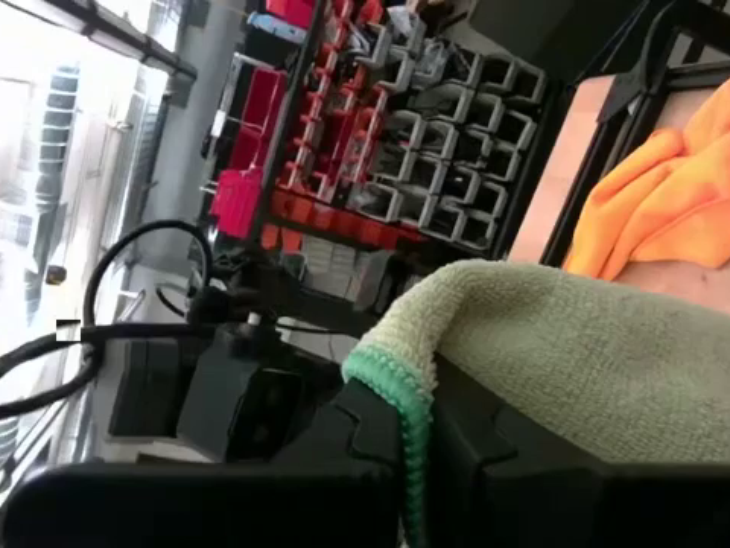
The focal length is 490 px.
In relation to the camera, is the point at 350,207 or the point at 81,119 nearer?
the point at 350,207

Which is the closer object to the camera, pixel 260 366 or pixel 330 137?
pixel 260 366

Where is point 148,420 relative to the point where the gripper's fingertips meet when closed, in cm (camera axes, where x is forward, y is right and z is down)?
(13.9, -11.9, 5.7)

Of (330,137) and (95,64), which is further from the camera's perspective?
(95,64)

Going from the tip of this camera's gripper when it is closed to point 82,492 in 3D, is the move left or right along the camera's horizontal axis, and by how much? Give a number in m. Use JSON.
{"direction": "left", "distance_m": 0.027}

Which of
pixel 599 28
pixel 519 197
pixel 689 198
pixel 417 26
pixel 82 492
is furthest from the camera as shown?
pixel 519 197

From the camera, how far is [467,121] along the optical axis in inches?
85.74

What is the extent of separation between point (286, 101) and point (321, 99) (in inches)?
5.90

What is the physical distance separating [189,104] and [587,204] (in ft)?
14.781

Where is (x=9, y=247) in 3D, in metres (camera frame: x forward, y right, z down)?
(3.429, -2.565, -0.192)

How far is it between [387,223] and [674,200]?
1.897m

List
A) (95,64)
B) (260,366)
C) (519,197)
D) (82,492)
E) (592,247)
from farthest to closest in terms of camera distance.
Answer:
1. (95,64)
2. (519,197)
3. (592,247)
4. (260,366)
5. (82,492)

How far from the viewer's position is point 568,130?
70.9 centimetres

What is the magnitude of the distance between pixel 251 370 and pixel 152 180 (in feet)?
15.936

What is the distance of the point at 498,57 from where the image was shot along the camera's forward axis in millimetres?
2135

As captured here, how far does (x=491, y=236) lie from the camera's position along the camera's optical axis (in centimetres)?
226.3

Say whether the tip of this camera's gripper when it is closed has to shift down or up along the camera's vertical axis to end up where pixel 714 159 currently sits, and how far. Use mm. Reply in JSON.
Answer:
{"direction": "up", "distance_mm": 117}

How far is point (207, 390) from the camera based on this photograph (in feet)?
0.748

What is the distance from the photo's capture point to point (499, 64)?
215.4cm

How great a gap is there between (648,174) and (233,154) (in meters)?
4.116

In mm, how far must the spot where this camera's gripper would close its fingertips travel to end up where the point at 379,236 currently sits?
2472

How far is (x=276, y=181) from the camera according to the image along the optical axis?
2.203 metres

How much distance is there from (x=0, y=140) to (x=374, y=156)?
264.7 cm

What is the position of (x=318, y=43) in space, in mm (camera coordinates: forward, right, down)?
(2023, -195, -951)

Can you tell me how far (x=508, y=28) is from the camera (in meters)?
1.827

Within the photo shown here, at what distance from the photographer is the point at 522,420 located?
0.225ft

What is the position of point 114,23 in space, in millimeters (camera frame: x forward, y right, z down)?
(2791, -1457, -1453)
